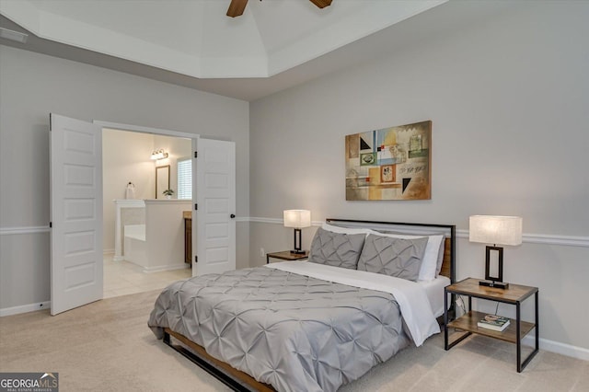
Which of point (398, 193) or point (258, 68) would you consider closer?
point (398, 193)

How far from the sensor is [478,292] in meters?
2.72

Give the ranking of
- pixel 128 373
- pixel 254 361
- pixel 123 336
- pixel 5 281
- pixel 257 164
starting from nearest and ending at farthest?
pixel 254 361, pixel 128 373, pixel 123 336, pixel 5 281, pixel 257 164

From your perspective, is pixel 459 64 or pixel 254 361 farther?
pixel 459 64

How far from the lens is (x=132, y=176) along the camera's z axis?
8164 mm

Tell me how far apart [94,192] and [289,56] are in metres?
2.89

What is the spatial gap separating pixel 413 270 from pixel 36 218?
13.3ft

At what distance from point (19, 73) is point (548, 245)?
5452 millimetres

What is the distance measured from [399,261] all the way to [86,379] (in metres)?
2.58

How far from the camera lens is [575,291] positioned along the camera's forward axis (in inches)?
109

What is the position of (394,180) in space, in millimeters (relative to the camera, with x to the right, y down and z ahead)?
(1095, -167, 3869)

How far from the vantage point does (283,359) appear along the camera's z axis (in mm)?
1885

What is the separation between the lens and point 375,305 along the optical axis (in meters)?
2.46

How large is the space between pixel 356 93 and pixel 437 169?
4.66 feet

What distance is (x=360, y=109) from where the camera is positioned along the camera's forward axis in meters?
4.27

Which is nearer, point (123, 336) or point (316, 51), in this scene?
point (123, 336)

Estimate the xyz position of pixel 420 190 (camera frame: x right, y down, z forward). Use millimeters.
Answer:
(1298, -52, 3646)

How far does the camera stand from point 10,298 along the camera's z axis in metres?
3.80

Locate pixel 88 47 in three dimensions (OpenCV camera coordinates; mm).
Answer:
(-2237, -1617, 3838)

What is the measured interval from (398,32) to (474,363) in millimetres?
2992

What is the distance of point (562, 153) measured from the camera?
111 inches

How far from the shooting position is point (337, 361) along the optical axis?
205cm

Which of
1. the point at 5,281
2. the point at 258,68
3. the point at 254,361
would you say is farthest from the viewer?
the point at 258,68
